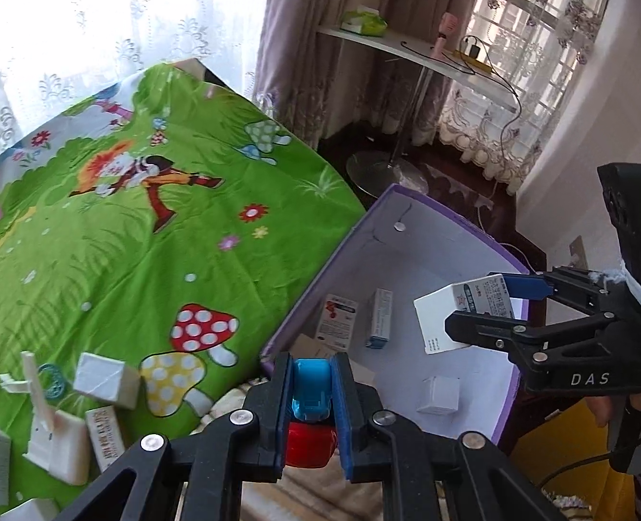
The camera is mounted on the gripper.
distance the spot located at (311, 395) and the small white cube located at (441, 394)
Close to 26.6 cm.
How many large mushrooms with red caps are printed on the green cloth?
There is one large red-capped mushroom with white spots.
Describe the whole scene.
Black robotic grippers work over a pale bin with a purple rim that has several small boxes in it, and the one on the right holds a white printed box. To the left, more small boxes and white objects lie on a bright green cloth with cartoon prints. Curtained windows and a small white table with a few items on it are in the background.
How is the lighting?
Daylight from the windows, bright behind the curtains.
